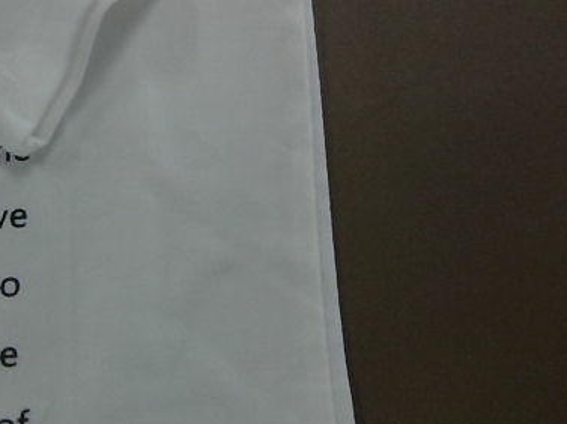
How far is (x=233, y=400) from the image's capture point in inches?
9.03

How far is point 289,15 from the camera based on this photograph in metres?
0.240

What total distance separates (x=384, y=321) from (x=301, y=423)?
0.139 feet

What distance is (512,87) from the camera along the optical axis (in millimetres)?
243

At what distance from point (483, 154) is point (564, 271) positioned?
4.7cm

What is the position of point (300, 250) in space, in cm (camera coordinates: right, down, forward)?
(0.5, 1.3, 23.4)

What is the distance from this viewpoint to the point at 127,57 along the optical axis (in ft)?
0.773

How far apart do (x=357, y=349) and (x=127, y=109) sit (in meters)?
0.111

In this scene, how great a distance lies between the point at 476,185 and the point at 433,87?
3.6cm

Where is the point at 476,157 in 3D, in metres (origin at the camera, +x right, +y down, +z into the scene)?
(0.065, -0.019, 0.241)

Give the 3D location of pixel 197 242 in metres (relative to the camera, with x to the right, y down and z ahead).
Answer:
(-0.029, 0.010, 0.232)

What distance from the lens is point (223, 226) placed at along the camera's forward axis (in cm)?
23.3

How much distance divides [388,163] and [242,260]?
60 millimetres

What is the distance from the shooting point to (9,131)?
0.756 ft

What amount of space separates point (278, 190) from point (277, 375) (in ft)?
0.197

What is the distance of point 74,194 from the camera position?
23.1 centimetres

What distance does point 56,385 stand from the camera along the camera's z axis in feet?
0.742

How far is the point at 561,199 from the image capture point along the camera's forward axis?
9.51 inches
